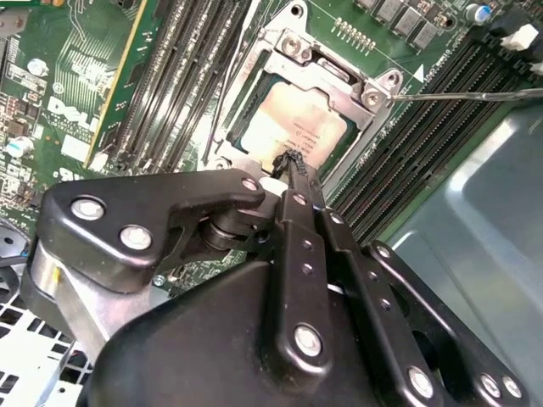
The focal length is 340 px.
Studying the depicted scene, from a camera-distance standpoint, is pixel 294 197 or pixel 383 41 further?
pixel 383 41

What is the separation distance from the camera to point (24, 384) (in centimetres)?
20.7

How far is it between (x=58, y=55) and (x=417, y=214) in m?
0.207

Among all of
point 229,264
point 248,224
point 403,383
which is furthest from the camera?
point 229,264

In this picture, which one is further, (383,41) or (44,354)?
(44,354)

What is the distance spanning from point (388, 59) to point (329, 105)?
3.5cm

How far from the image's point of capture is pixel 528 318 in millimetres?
124

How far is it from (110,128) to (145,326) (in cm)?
12.0

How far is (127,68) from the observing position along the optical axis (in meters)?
0.134

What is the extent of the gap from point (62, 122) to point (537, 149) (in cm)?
23.3

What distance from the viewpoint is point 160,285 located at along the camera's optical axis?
231 millimetres

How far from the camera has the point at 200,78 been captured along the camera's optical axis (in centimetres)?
16.0

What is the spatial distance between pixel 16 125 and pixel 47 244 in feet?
0.444

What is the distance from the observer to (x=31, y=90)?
16.4 cm

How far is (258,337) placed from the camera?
7.0 cm

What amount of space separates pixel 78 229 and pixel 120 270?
12mm

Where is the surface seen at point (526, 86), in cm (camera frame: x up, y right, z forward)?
(5.6, 12.4, 16.1)

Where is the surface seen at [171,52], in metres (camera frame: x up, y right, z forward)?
(0.068, -0.045, 0.154)

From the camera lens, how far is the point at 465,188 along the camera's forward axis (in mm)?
182

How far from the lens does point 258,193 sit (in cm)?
11.6

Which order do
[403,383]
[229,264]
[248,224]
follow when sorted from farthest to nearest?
[229,264] > [248,224] > [403,383]

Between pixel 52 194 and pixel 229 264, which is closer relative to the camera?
pixel 52 194

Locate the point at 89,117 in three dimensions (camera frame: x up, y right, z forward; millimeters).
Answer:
(43, -93, 172)
